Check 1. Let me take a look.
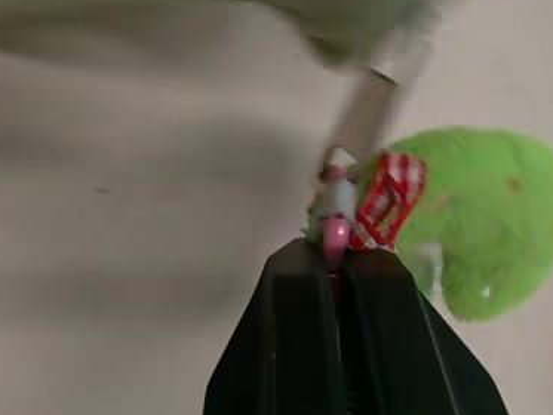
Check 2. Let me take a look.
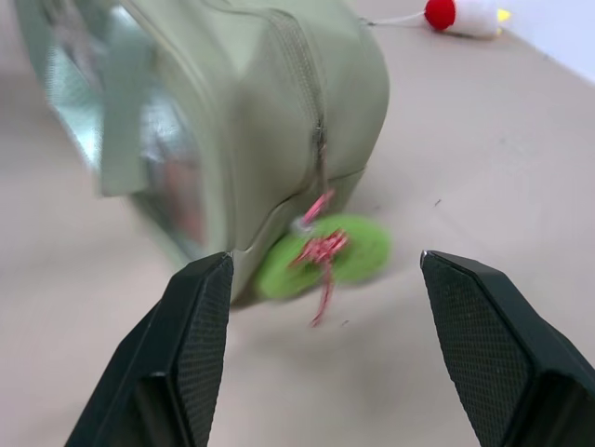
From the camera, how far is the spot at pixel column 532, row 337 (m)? 0.063
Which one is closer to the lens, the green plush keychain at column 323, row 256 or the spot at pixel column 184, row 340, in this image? spot at pixel column 184, row 340
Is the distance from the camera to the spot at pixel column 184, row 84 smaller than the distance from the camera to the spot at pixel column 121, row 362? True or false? false
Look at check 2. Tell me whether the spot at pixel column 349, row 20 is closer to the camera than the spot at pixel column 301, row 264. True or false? true
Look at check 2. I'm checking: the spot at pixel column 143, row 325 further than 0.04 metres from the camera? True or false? true
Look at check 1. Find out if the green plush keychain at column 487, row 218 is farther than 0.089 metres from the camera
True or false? true
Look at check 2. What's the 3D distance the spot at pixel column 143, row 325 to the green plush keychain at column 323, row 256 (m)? 0.127
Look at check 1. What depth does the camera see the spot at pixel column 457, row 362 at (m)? 0.069
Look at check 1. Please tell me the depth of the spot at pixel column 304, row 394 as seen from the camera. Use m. 0.062
